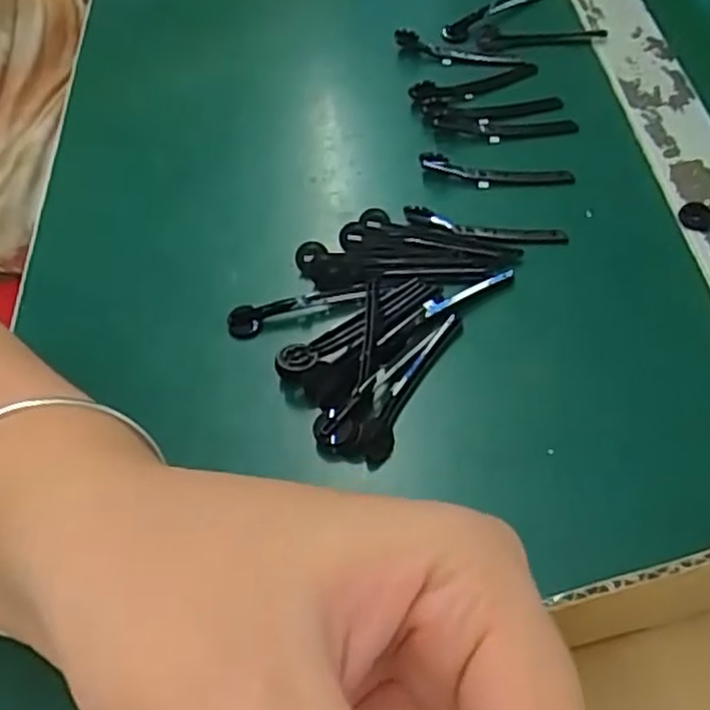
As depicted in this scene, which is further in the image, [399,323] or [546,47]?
[546,47]

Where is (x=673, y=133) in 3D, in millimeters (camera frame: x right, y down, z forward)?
(160, -112, 359)

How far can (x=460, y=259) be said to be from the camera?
1.047 ft

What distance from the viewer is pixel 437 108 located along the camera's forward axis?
38.4 cm

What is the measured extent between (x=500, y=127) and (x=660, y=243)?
0.103m

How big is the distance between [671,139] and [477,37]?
5.05 inches

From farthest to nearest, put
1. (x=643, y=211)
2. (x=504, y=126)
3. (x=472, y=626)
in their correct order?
1. (x=504, y=126)
2. (x=643, y=211)
3. (x=472, y=626)

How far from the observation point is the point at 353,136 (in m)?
0.384

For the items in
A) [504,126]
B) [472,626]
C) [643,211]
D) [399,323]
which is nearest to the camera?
[472,626]

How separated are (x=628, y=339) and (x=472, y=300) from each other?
6.9 cm

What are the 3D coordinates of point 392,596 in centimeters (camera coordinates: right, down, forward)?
(0.6, 4.1, 12.4)

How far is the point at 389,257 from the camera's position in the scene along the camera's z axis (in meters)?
0.325

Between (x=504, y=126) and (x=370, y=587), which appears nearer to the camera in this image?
(x=370, y=587)

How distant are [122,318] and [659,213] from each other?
252 mm

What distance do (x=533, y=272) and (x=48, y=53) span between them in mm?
576

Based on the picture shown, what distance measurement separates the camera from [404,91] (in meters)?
0.396

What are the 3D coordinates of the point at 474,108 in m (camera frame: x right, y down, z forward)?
(0.063, -0.129, 0.380)

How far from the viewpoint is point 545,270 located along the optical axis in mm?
319

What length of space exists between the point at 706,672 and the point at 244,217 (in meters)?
0.266

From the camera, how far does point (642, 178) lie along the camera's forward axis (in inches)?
13.52

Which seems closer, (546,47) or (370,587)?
(370,587)

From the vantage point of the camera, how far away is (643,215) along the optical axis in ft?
1.081

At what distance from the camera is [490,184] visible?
1.142 ft
